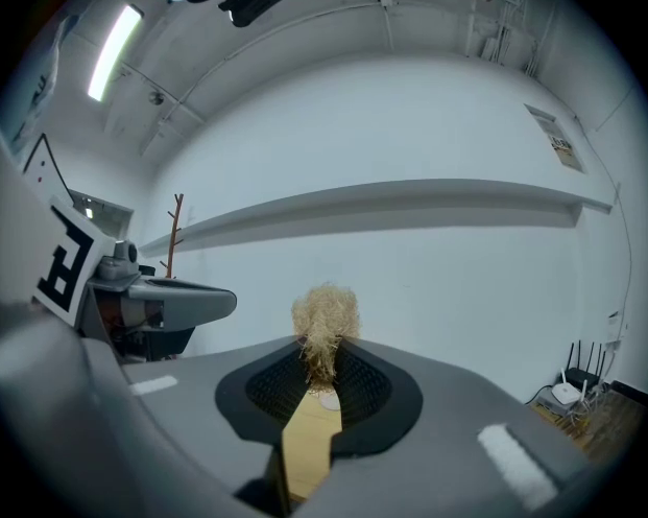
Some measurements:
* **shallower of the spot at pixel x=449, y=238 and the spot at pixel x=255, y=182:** the spot at pixel x=449, y=238
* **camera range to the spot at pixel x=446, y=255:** 599 mm
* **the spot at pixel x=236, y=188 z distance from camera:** 841 mm
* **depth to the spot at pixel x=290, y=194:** 703 mm
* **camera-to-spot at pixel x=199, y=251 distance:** 1131 mm
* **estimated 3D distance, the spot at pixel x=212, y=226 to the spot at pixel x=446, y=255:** 1463 mm
